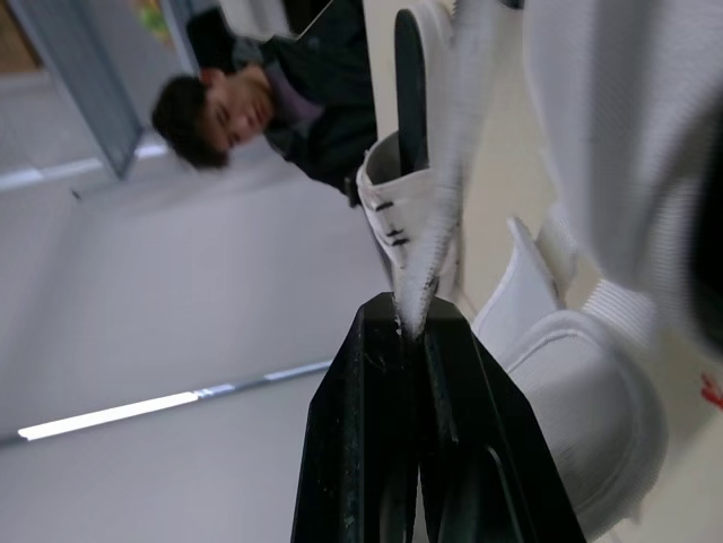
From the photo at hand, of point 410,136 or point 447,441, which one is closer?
point 447,441

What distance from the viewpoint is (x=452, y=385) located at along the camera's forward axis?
64 millimetres

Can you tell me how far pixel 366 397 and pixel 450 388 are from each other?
1.2 cm

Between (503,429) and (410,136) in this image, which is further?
(410,136)

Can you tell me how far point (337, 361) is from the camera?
70 mm

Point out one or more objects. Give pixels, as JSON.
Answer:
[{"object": "strap", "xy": [438, 215]}]

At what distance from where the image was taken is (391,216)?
14.86 inches

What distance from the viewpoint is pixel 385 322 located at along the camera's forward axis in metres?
0.074

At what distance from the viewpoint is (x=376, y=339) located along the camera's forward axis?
71 mm

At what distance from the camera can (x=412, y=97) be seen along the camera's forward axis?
337 mm

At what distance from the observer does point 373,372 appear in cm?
6.6

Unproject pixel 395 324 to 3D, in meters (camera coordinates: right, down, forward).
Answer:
(0.006, 0.008, 0.074)

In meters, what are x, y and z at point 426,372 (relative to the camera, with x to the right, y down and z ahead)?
(0.010, 0.015, 0.069)

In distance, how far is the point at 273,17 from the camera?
169mm
